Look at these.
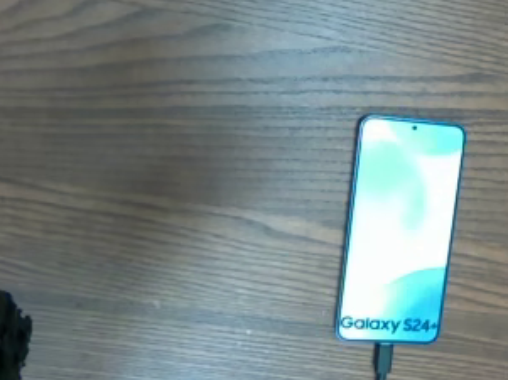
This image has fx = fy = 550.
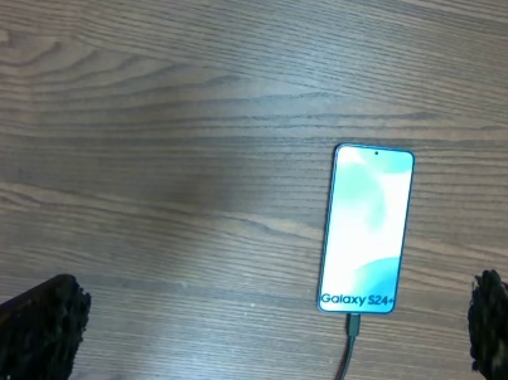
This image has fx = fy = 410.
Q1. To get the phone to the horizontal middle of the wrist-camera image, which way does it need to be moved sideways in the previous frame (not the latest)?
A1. left

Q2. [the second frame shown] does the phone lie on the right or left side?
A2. right

